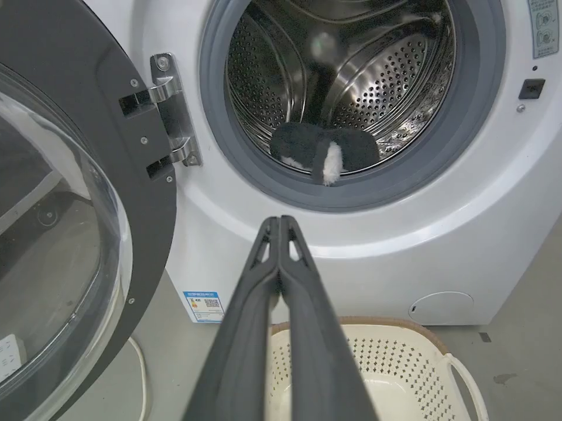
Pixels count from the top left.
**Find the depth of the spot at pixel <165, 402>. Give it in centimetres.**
About 53.6 cm.

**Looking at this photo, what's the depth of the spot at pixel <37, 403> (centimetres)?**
The depth is 22.4 cm.

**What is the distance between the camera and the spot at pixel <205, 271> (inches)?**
Estimated at 20.0 in.

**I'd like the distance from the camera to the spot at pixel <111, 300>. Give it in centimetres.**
The camera is 25.5 cm from the spot at pixel <111, 300>.

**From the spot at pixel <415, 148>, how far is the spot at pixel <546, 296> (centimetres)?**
Somewhere around 53.5 cm.

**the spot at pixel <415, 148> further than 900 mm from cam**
no

